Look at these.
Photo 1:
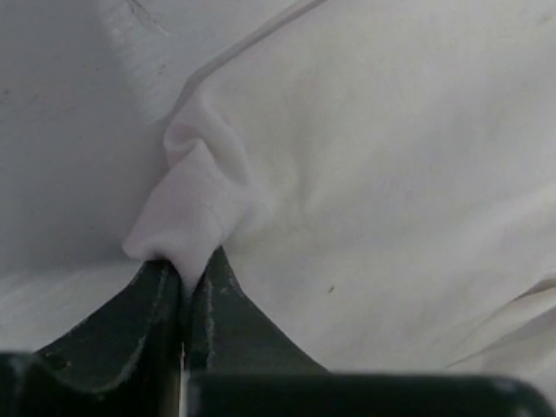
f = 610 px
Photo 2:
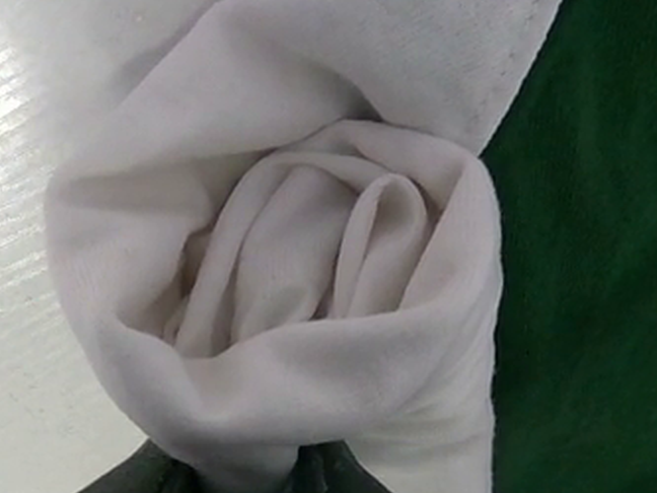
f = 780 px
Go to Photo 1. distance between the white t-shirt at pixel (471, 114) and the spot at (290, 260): 6.2 cm
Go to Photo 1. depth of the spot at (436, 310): 21.0 cm
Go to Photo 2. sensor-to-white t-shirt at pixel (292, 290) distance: 12.6 cm
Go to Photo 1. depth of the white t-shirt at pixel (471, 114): 16.7 cm
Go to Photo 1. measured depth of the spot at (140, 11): 11.3 cm
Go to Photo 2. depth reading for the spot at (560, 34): 12.5 cm
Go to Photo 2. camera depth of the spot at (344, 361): 11.8 cm
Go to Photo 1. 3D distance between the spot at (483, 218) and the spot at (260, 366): 13.5 cm
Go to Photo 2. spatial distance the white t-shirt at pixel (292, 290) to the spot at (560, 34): 5.8 cm
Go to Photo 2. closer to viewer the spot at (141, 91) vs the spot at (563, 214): the spot at (141, 91)
